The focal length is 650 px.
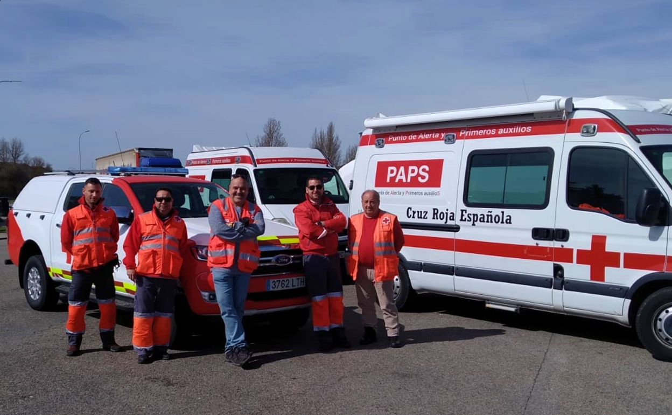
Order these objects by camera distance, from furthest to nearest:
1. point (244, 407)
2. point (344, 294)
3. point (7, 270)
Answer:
point (7, 270), point (344, 294), point (244, 407)

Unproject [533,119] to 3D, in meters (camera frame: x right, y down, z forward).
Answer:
(2.25, -1.00, 7.36)

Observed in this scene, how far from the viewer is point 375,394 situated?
5340mm

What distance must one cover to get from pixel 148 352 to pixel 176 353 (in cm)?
44

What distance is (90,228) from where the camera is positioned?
6.64 m

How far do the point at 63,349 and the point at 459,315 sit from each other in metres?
4.89

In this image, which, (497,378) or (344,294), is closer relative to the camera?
(497,378)

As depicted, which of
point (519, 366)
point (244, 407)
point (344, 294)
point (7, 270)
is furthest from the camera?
point (7, 270)

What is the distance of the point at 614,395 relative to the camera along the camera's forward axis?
535 centimetres

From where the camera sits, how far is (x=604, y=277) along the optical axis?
21.6 feet

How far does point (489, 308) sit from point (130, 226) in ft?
15.7

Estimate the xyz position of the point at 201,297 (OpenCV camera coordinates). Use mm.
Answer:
(-1326, 887, 6363)

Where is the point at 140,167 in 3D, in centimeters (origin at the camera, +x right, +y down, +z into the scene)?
(-271, -55, 898)

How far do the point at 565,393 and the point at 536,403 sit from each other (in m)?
0.43

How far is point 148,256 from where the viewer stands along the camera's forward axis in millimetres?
6105

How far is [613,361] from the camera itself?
20.9 ft

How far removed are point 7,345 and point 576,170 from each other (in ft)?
20.9

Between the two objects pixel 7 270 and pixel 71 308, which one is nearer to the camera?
pixel 71 308

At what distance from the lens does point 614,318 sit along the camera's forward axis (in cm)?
659

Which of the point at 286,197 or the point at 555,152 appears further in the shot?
the point at 286,197

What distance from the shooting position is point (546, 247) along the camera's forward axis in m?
7.02

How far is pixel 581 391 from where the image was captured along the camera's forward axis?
5473 millimetres

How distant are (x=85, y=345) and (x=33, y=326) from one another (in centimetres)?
125
